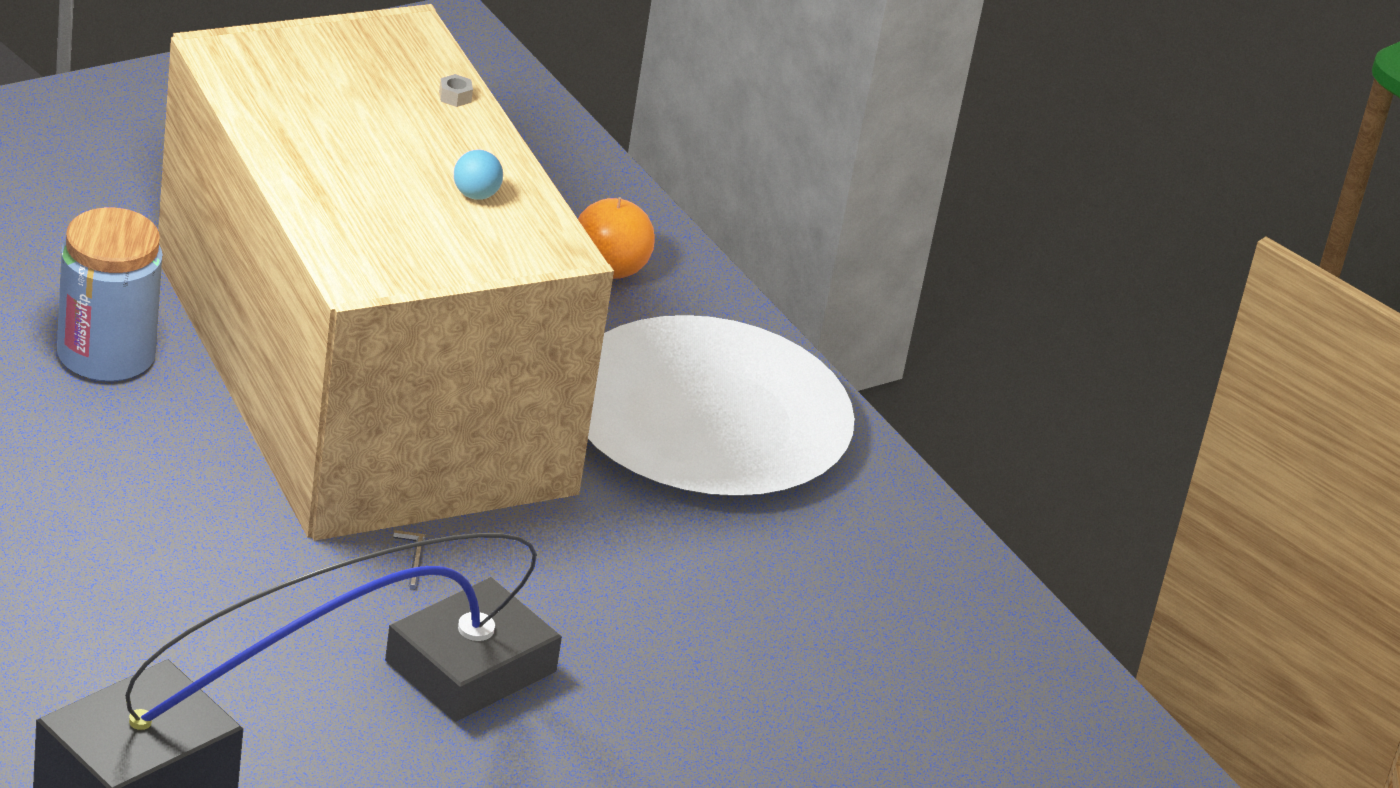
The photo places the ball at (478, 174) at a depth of 3.0 m.
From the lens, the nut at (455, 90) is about 3.1 m away.
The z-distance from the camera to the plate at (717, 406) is 3.2 m.
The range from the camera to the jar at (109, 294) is 3.1 m.
